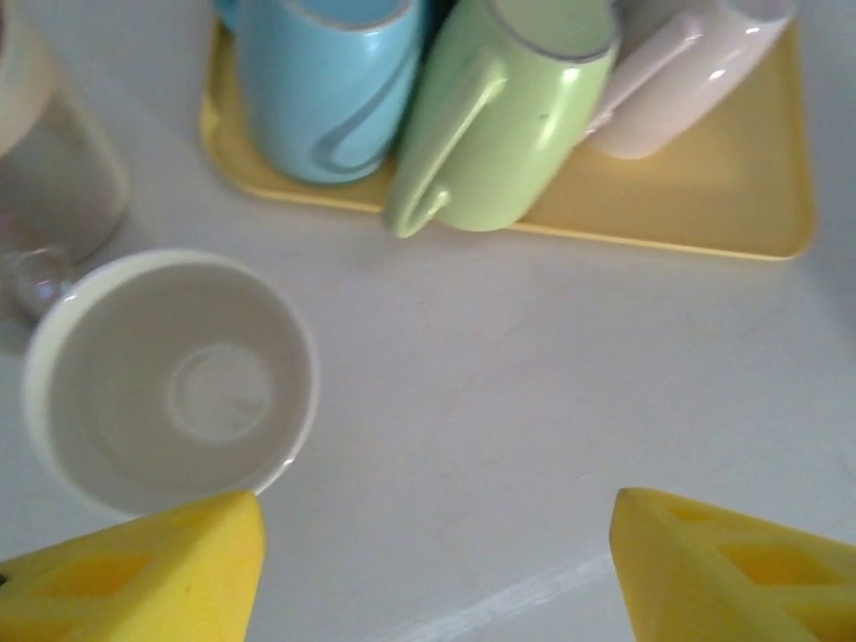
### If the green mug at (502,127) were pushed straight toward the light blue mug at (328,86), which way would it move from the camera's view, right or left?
left

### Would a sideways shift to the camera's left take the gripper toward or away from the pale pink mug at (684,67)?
away from

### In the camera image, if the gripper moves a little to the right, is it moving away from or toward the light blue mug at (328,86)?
away from

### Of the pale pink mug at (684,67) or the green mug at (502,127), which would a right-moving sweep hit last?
the pale pink mug

